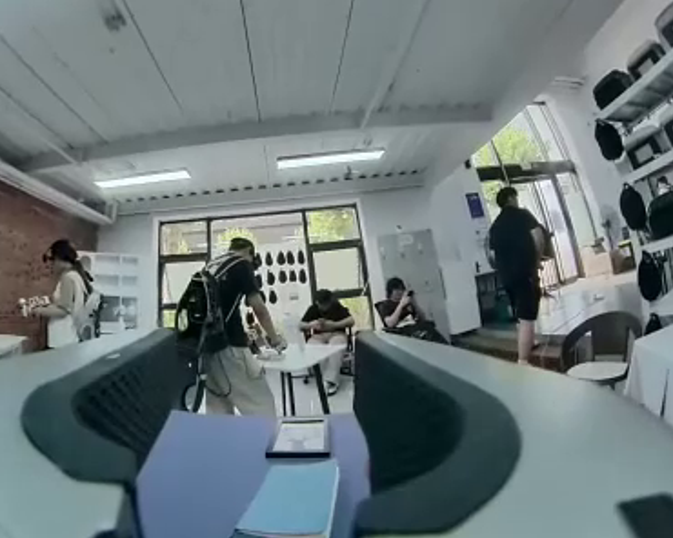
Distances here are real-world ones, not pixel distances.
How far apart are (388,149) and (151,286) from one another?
4243 mm

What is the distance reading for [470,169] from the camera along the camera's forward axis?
5084mm

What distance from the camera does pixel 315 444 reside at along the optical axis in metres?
0.697

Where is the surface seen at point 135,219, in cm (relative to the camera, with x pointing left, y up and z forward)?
(348.8, 73.6, 395.5)

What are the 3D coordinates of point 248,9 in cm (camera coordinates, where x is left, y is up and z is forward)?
(46.4, 159.0, 116.4)

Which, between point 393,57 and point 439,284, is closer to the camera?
point 393,57

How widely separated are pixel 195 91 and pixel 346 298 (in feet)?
12.416

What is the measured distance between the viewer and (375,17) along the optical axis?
143.5 centimetres

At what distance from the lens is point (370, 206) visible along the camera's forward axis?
471.8cm

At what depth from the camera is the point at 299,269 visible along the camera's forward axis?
4598mm

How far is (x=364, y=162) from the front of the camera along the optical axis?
12.938 ft

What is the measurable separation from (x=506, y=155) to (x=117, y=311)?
25.506 feet

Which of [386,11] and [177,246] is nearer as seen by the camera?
[386,11]

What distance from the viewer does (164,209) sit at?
399.3 cm

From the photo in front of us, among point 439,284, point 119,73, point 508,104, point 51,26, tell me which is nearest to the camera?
point 51,26

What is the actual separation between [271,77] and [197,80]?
63.1cm

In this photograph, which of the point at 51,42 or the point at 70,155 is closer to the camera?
the point at 51,42

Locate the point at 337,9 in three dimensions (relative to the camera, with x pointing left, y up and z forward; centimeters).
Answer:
(-11.1, 164.9, 132.3)

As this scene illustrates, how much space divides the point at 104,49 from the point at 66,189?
3.172 metres

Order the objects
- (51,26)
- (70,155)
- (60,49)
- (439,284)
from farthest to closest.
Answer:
(439,284) → (70,155) → (60,49) → (51,26)

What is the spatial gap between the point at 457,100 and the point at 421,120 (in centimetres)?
51.3

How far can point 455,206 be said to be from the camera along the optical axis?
494.5cm

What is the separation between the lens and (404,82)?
223.1 centimetres
